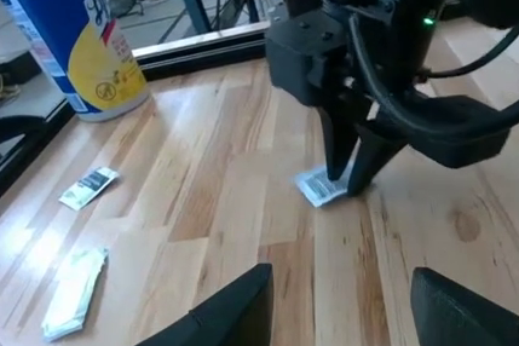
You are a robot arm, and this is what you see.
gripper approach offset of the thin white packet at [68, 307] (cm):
15.3
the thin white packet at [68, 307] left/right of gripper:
left
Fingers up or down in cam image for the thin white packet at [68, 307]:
down
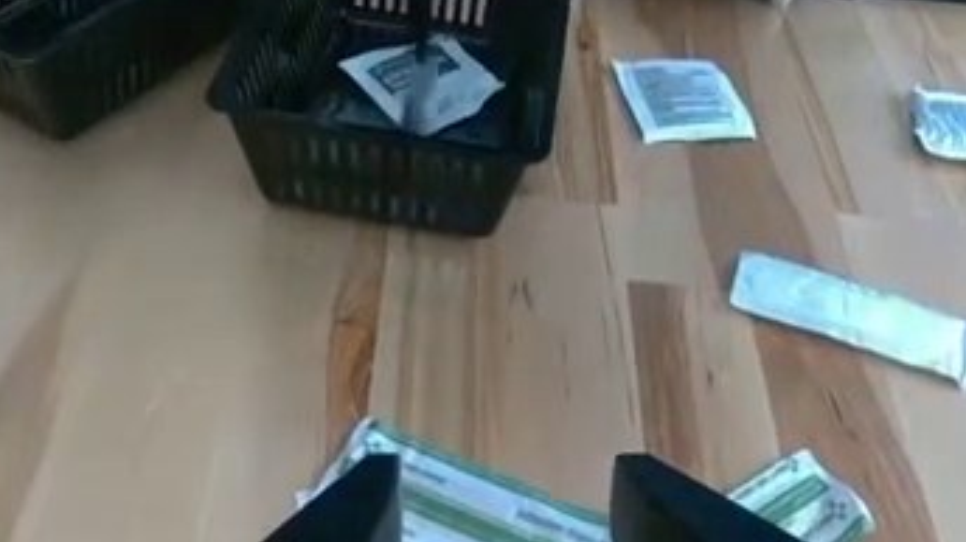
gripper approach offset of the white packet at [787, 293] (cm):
22.1
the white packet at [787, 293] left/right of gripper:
right
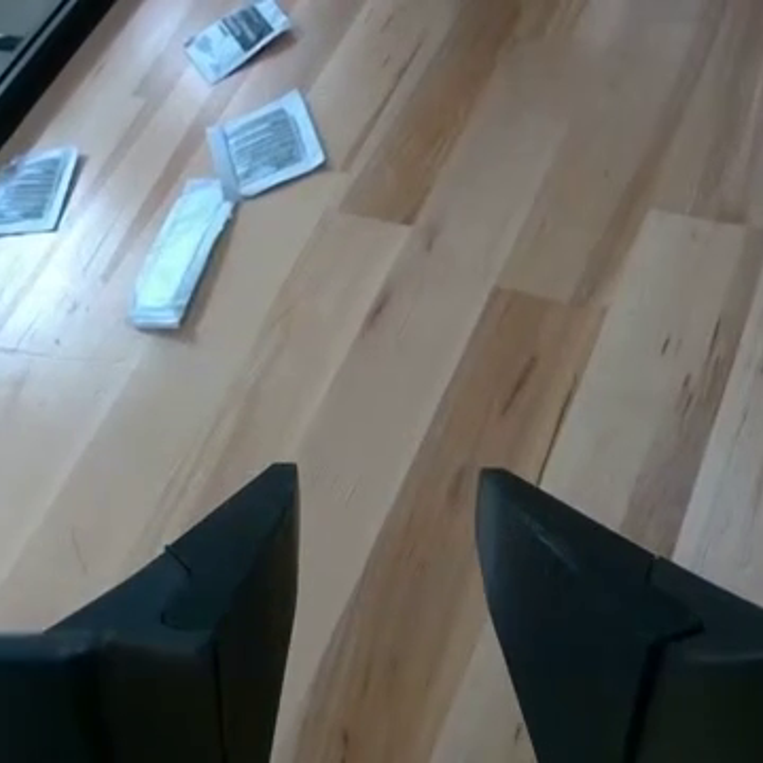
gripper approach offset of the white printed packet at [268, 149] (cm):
26.3
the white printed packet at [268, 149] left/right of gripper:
left
